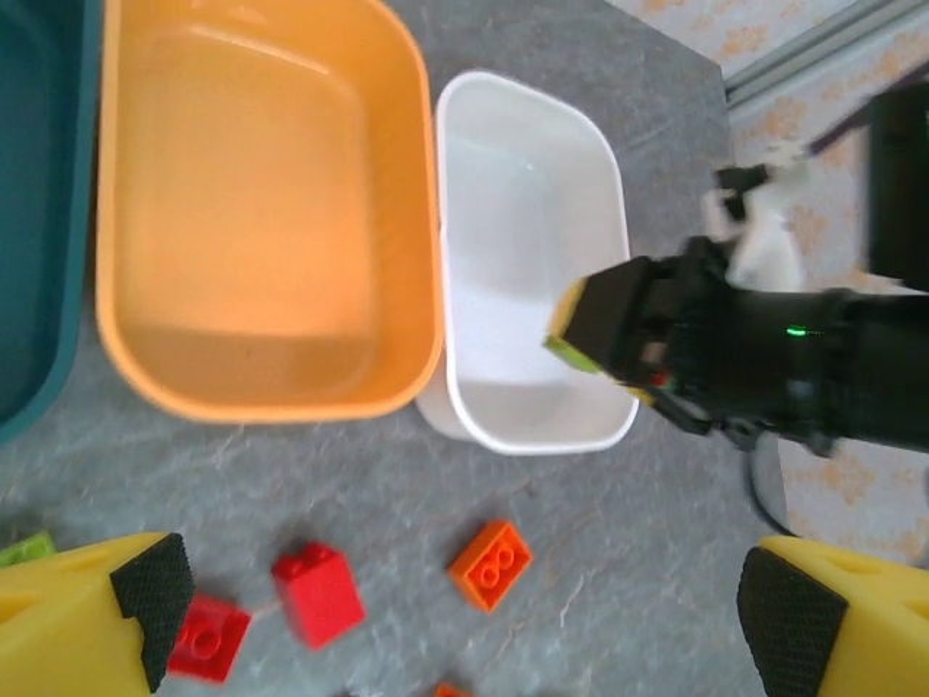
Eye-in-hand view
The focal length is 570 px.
<question>If the red lego near <320, 588> switched sides relative to the gripper, would it end up on the camera's right?</question>
<answer>yes</answer>
<question>On a mirror-reversed display of this view, which side of the red lego near <320, 588> would the orange lego near <491, 562> show up on, right or left?</question>
<answer>left</answer>
